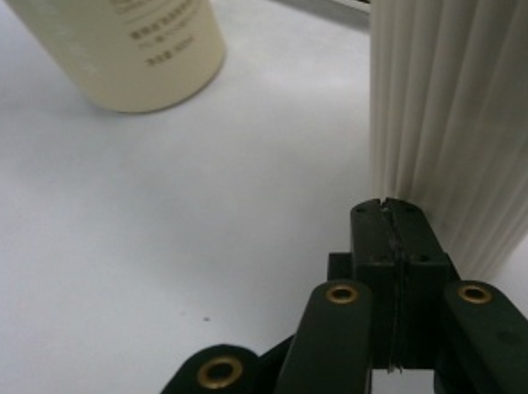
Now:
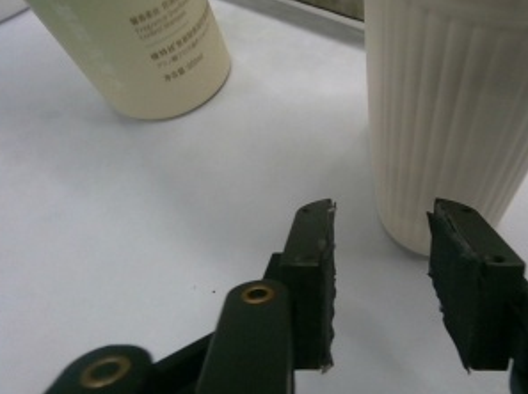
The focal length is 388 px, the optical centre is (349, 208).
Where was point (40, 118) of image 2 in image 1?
[0, 107]
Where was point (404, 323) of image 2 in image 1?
hidden
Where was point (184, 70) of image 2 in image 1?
[170, 53]
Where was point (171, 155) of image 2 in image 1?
[155, 153]
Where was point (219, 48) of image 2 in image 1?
[212, 31]
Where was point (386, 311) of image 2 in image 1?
hidden
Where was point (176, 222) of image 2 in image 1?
[160, 234]
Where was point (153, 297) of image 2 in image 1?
[130, 325]
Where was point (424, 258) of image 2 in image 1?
hidden
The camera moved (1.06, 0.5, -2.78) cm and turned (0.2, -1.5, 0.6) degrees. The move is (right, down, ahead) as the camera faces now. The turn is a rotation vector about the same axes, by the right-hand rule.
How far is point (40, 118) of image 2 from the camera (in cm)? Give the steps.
In image 1: (0, 107)
Lens distortion: small
With the camera's turn undone = (0, 107) rotated by (-0.2, 1.5, -0.6) degrees = (17, 114)
Parallax in x = 17 − 40 = -23 px
Pixels from centre = 17 − 349 = -332 px
Depth = (focal length × move right − pixels from centre × move ahead) / parallax = (388 × 1.06 − (-332) × (-2.78)) / (-23) = (411.28 − 922.96) / (-23) = -511.68 / (-23) = 22.2 cm
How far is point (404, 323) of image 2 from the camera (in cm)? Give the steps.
In image 1: hidden, so can't triangulate
Depth by eye ≈ 15.6 cm
